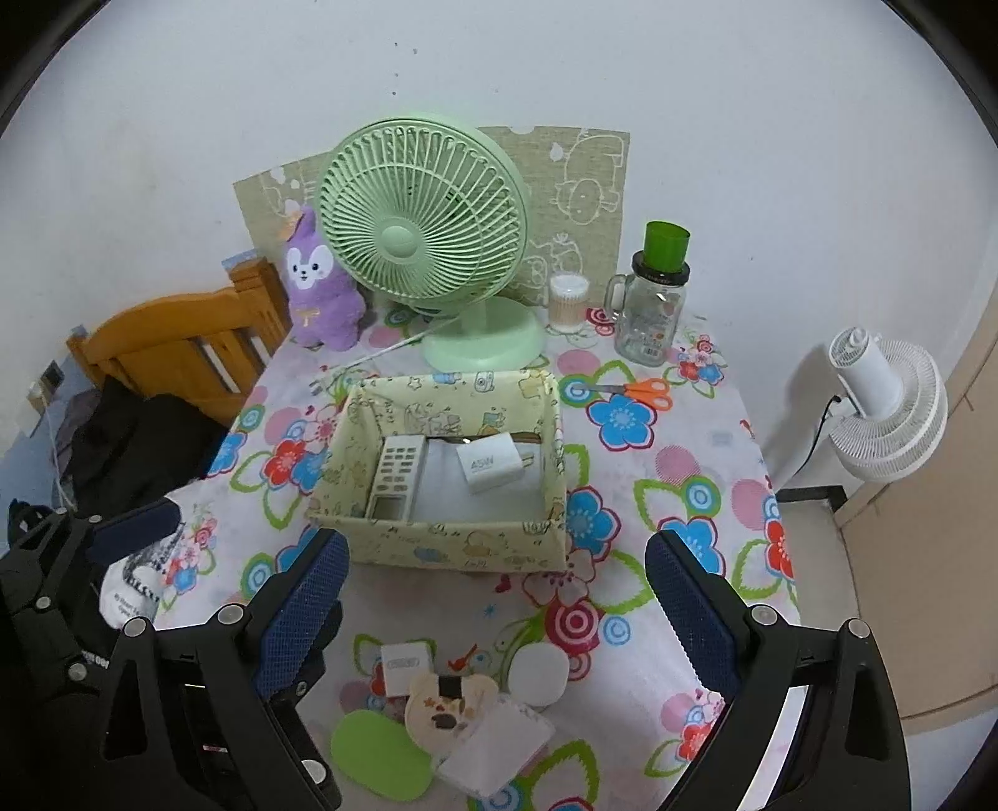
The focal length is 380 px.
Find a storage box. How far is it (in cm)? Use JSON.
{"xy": [469, 403], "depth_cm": 36.6}
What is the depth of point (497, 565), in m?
0.30
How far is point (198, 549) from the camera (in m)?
0.34
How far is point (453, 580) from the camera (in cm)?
32.5
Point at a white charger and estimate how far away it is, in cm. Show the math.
Location: (490, 460)
Edges: (463, 470), (518, 452)
Size in pixels = √((518 - 463)² + (470 - 452)²) = 58 px
True size ≈ 5.5 cm
Depth = focal length · true size / size in pixels = 380 · 5.5 / 58 = 36.0 cm
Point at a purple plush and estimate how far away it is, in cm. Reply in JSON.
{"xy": [327, 305], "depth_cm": 49.6}
